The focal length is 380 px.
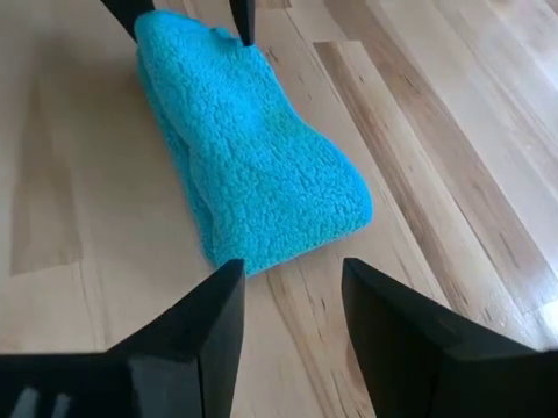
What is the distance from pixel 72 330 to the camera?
16.0cm

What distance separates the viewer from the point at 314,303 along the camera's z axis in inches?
7.79

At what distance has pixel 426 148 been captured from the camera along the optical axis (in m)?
0.274

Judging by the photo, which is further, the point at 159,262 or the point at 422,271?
the point at 422,271

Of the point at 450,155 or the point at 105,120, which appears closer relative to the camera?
the point at 105,120

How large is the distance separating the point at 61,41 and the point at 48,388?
0.848 ft

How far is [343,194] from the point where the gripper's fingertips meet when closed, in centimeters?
9.0

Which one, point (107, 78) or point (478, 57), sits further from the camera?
point (478, 57)

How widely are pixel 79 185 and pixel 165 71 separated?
74mm

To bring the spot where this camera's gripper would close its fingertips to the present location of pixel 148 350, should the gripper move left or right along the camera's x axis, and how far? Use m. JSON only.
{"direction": "left", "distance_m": 0.025}

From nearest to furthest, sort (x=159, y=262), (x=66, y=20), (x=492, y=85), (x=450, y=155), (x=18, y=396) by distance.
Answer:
(x=18, y=396) < (x=159, y=262) < (x=66, y=20) < (x=450, y=155) < (x=492, y=85)

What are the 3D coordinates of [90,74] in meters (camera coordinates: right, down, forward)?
(-0.116, -0.082, 0.224)

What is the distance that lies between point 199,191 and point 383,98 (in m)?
0.173

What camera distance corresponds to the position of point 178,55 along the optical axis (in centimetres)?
18.5

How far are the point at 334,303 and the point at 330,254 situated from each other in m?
0.027

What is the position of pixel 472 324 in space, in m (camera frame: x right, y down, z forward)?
(0.035, 0.021, 0.070)

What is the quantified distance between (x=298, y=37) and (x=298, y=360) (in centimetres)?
23.4

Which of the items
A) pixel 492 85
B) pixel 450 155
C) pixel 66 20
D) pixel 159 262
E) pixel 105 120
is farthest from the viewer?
pixel 492 85

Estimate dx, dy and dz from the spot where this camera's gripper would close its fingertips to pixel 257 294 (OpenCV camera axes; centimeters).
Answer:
(-1.6, 2.5, 8.2)

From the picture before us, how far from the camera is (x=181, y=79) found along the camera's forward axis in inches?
7.17

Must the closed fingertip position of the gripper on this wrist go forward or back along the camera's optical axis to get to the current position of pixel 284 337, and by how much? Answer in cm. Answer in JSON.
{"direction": "forward", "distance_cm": 7.6}

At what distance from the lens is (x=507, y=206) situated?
270 millimetres

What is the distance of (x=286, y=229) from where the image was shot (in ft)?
0.584

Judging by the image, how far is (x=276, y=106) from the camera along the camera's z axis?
20.6 centimetres

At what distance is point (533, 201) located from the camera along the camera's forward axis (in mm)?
279

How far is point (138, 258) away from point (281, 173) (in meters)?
0.082

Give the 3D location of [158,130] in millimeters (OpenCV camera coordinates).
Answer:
(-71, -46, 219)
